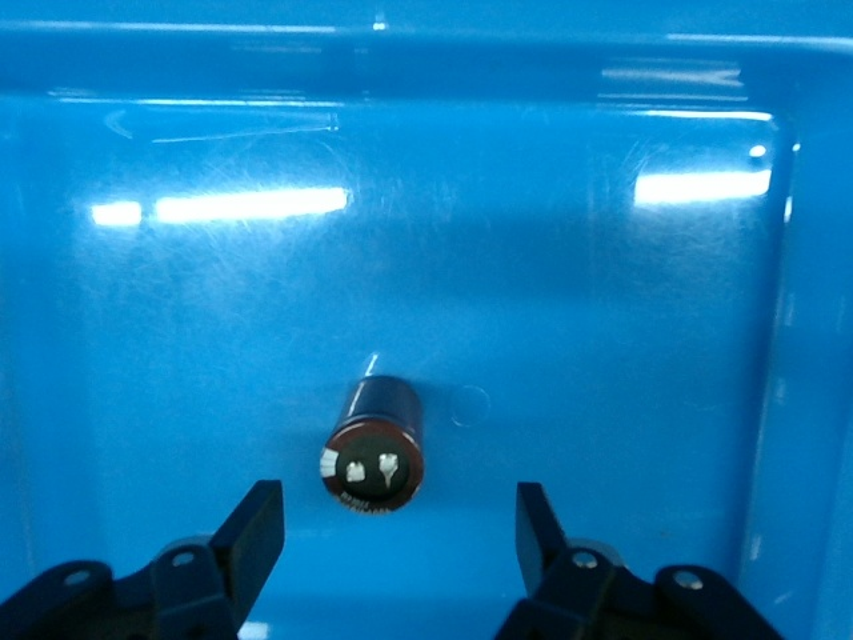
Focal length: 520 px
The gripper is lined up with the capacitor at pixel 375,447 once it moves zero centimetres left and three centimetres up.
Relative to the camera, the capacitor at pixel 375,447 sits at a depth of fourteen centimetres.
